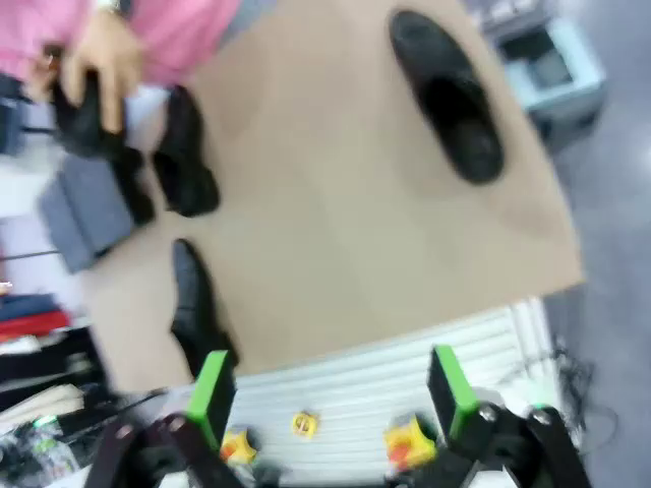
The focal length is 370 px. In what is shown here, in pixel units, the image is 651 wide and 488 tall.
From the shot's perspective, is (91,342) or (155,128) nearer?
(155,128)

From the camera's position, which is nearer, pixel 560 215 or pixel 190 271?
pixel 560 215

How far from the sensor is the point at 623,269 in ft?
3.350

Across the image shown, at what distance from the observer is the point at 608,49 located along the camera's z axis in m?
0.915

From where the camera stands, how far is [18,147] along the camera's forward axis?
7.170 feet

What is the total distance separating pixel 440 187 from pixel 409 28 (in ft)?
0.708

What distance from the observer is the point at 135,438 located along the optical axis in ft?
0.286

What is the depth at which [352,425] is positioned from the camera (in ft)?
2.442

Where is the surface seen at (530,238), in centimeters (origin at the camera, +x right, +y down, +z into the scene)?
(26.0, -1.5, 41.6)

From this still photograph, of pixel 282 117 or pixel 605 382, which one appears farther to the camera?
pixel 605 382

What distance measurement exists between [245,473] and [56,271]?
11.546 ft

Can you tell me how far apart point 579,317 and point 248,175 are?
4.092ft

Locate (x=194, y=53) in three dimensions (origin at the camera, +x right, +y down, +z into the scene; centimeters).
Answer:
(-24.9, -37.9, 61.1)

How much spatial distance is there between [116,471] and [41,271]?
15.651 ft

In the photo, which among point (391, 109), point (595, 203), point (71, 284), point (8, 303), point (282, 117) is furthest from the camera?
point (71, 284)

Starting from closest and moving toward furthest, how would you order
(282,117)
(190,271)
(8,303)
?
(282,117) → (190,271) → (8,303)

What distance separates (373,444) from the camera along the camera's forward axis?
2.386ft

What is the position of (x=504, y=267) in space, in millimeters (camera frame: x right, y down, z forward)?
(231, 23, 437)

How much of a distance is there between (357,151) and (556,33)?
66.2 centimetres

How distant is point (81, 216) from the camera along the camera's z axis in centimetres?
74.8

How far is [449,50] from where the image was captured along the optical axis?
14.98 inches

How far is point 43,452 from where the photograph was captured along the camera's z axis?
89.72 inches

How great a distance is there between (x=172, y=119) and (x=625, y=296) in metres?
1.494
